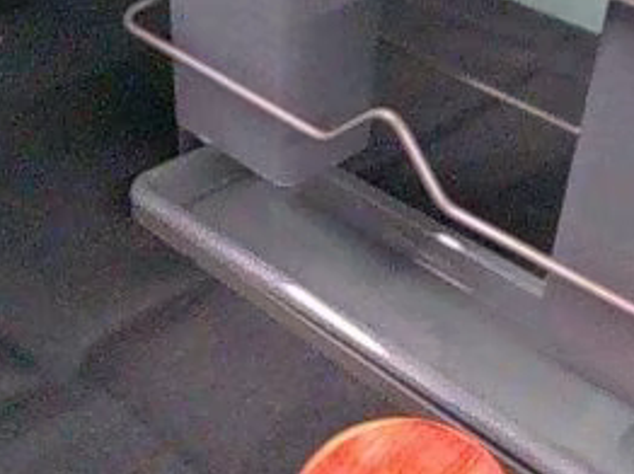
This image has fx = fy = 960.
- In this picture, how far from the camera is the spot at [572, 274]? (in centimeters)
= 22.2
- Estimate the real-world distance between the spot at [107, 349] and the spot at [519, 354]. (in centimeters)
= 13.0
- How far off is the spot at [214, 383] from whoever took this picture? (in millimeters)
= 302
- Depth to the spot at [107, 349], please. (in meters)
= 0.312
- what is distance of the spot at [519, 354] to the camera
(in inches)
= 11.7
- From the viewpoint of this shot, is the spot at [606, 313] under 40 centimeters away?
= Yep.
